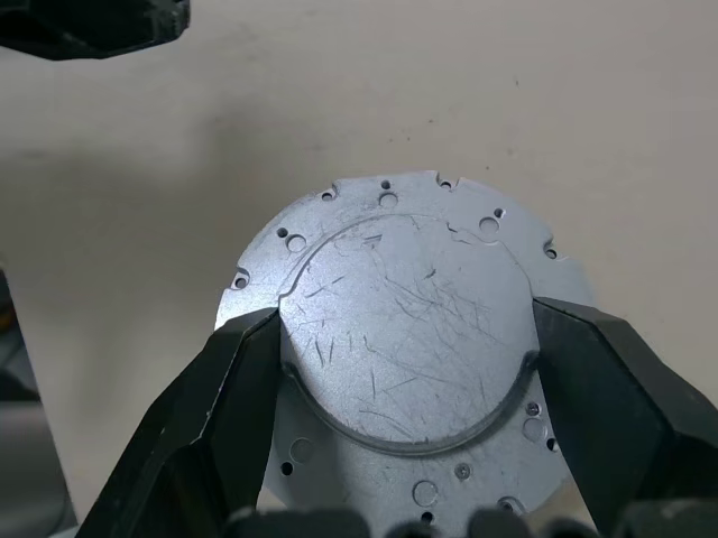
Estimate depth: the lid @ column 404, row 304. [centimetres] 9.6 cm
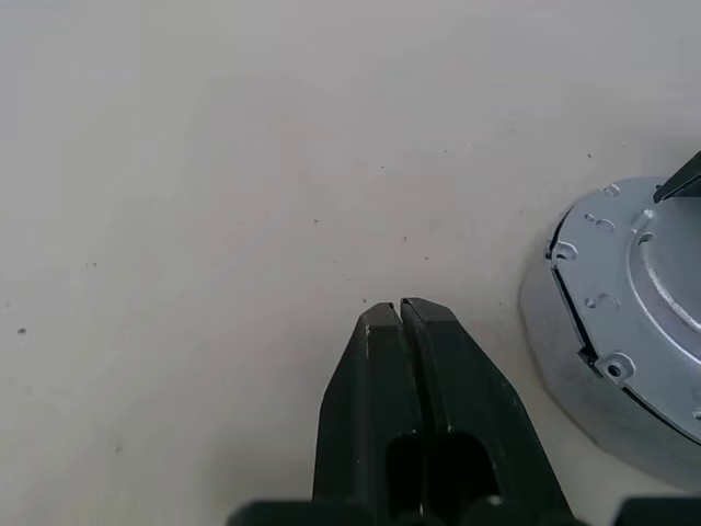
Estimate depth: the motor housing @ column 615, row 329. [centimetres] 10.9 cm
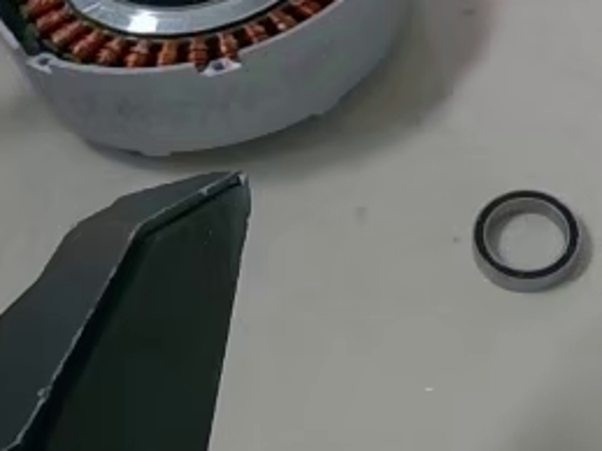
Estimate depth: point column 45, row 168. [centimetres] 19.4 cm
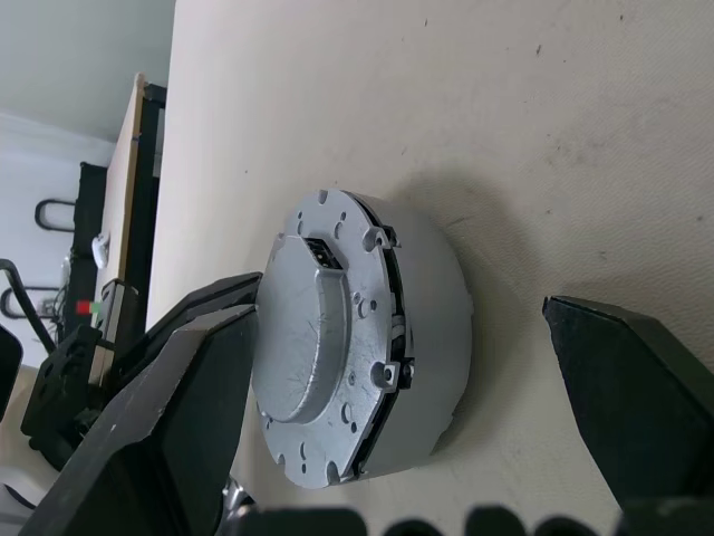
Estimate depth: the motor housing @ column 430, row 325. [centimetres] 10.2 cm
